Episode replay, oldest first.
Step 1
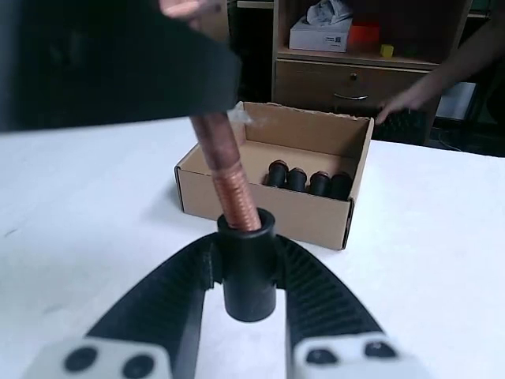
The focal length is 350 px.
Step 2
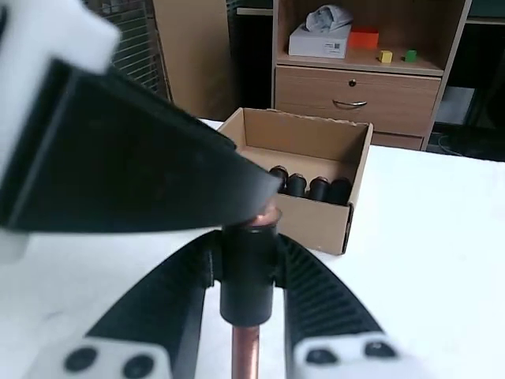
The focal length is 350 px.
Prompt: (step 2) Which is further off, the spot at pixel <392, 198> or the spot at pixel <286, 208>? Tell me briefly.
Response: The more distant is the spot at pixel <392, 198>.

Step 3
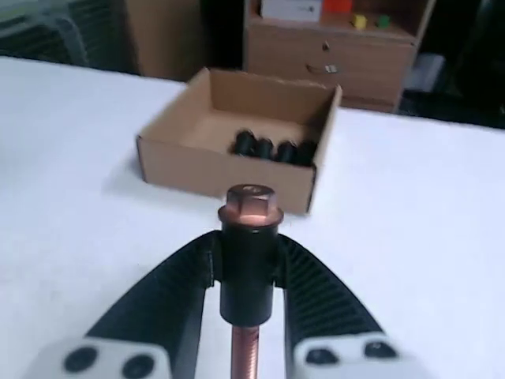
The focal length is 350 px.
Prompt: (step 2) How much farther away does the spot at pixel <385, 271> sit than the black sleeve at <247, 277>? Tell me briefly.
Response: Approximately 0.155 m.

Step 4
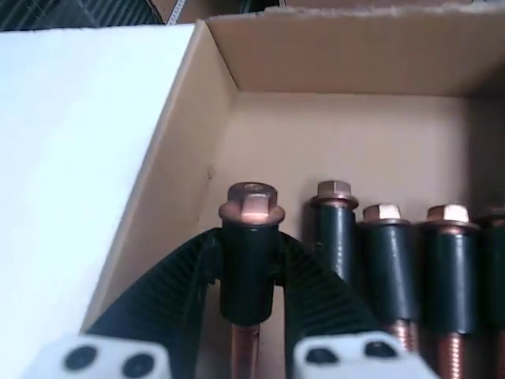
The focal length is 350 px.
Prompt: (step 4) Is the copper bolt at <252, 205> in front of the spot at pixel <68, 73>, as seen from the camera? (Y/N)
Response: Y

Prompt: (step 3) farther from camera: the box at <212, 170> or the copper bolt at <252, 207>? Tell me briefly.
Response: The box sits farther back.

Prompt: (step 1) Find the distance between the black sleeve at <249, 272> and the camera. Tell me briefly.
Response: It's roughly 0.127 m from the lens.

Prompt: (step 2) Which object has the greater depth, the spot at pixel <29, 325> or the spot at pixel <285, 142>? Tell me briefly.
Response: My answer is the spot at pixel <285, 142>.

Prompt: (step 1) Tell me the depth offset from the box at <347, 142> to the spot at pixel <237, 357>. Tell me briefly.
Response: My estimate is -0.178 m.

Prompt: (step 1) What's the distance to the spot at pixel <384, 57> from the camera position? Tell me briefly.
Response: 1.083 m.

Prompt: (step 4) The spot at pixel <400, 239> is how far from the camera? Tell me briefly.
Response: That's 0.137 m.

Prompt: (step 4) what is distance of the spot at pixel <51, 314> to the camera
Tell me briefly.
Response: Close to 0.180 m.

